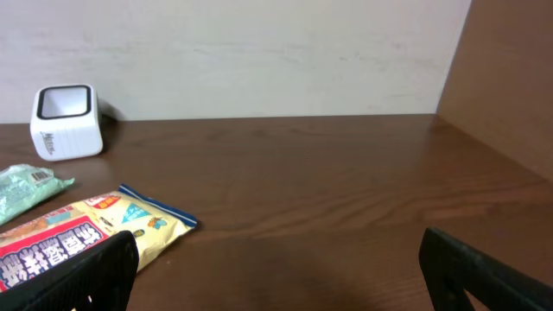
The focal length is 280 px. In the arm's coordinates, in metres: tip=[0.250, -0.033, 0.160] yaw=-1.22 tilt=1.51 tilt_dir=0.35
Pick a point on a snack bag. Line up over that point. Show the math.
Snack bag: at (54, 237)
Spot straight below the gripper: below the image
Gap right in the image ≈ -0.201 m
Gap up in the image ≈ 0.123 m
Image right, in the arm's axes = (cos(yaw), sin(yaw)) = (cos(-1.22), sin(-1.22)) = (0.344, -0.939)
Image up, in the arm's axes = (-sin(yaw), cos(yaw)) = (0.939, 0.344)
Move = gap right * image right + gap up * image up = -0.201 * (0.344, -0.939) + 0.123 * (0.939, 0.344) = (0.046, 0.231) m
Goal = tip + move = (0.250, -0.033) + (0.046, 0.231) = (0.296, 0.198) m
Distance to move = sqrt(0.046^2 + 0.231^2) = 0.236 m
Lined up to begin with (within 0.02 m)? 0.236 >= 0.02, so no
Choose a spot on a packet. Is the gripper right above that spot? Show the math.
Packet: at (29, 184)
Spot straight below the gripper: below the image
Gap right in the image ≈ -0.300 m
Gap up in the image ≈ 0.216 m
Image right, in the arm's axes = (cos(yaw), sin(yaw)) = (cos(-1.22), sin(-1.22)) = (0.344, -0.939)
Image up, in the arm's axes = (-sin(yaw), cos(yaw)) = (0.939, 0.344)
Move = gap right * image right + gap up * image up = -0.300 * (0.344, -0.939) + 0.216 * (0.939, 0.344) = (0.100, 0.356) m
Goal = tip + move = (0.250, -0.033) + (0.100, 0.356) = (0.350, 0.323) m
Distance to move = sqrt(0.100^2 + 0.356^2) = 0.370 m
Lined up (within 0.02 m)? 0.370 >= 0.02, so no
